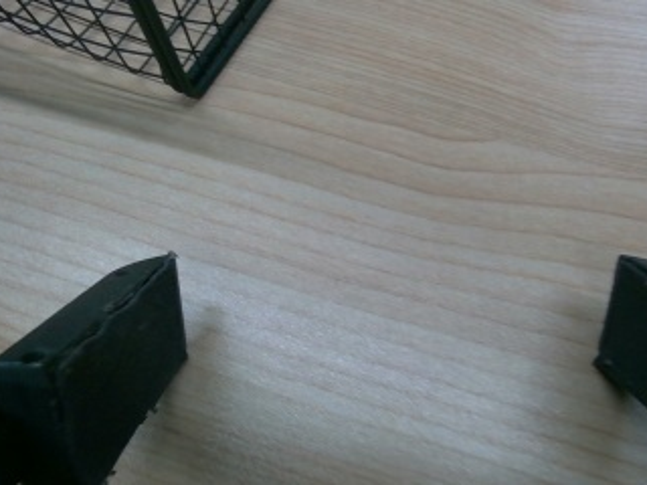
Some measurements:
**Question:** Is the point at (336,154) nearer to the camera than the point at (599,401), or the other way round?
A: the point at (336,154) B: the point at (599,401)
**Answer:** B

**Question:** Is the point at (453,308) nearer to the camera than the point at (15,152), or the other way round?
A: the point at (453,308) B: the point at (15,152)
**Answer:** A

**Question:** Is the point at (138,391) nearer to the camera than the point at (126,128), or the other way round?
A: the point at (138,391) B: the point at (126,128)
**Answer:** A

